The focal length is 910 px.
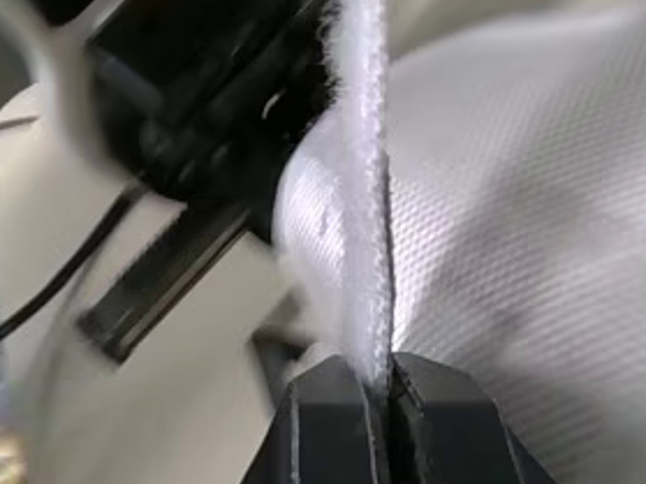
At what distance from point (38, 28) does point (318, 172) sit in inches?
2.65

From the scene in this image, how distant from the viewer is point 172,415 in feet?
0.858

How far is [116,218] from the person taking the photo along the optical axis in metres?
0.338

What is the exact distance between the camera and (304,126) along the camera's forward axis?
0.186 m

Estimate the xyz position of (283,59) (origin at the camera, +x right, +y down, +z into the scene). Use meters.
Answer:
(-0.008, -0.035, 0.180)

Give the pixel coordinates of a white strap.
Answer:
[369, 89]

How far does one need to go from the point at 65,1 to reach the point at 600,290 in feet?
0.383

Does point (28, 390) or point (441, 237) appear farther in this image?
point (28, 390)

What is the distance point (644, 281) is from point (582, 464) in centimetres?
2.1

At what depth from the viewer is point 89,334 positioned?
0.196 m

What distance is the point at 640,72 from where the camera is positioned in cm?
11.4

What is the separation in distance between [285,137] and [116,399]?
0.446 ft

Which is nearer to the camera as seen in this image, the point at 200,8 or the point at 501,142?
the point at 501,142

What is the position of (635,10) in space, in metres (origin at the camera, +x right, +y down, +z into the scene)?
(0.041, -0.030, 0.122)

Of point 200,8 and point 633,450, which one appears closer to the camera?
point 633,450

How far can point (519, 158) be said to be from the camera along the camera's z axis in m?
0.114

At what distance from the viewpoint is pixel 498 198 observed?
0.111m

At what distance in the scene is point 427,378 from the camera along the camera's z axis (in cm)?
8.6
